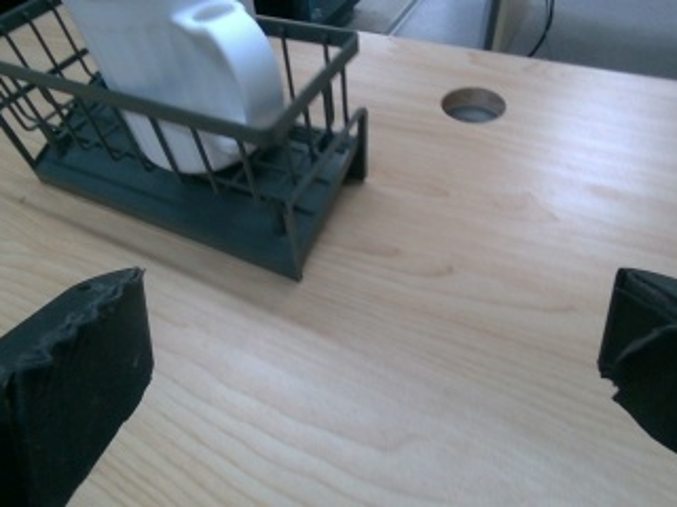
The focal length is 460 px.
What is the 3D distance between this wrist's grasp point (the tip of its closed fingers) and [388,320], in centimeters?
13.8

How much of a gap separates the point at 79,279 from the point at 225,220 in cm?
9.7

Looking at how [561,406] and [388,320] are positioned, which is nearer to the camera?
[561,406]

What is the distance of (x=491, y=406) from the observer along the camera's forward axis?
8.38 inches

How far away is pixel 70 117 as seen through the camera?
0.340 metres

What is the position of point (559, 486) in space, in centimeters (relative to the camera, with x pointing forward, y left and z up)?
(19.0, -9.2, -9.7)

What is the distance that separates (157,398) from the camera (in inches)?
8.96

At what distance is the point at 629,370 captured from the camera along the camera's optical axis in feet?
0.256

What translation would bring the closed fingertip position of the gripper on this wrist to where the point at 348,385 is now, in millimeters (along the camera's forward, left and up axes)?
(112, 3, -58)

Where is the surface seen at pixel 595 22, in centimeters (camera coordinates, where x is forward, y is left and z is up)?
(168.2, -94.5, 85.3)

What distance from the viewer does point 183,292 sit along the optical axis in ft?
0.879

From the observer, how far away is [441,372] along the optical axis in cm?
22.5

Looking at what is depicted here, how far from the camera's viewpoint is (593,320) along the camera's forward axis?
236mm

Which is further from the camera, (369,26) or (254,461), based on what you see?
(369,26)

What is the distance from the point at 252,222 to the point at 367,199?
78mm

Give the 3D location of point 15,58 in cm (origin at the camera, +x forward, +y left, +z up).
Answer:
(47.1, 33.5, 20.4)

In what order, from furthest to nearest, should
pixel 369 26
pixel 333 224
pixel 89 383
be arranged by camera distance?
pixel 369 26, pixel 333 224, pixel 89 383

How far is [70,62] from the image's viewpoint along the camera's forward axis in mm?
332

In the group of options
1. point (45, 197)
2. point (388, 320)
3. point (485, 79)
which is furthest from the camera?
point (485, 79)

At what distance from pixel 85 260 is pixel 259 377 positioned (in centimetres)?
14.6

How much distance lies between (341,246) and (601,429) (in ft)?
0.529

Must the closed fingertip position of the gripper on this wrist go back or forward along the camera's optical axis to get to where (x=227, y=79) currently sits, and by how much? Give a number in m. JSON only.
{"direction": "forward", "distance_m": 0.080}

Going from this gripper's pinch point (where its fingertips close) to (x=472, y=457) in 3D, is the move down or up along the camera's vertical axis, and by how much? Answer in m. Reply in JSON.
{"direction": "down", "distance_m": 0.083}

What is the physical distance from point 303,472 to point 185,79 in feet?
0.599

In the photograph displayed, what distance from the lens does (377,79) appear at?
395mm

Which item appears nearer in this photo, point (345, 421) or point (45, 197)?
point (345, 421)

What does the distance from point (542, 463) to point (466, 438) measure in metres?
0.032
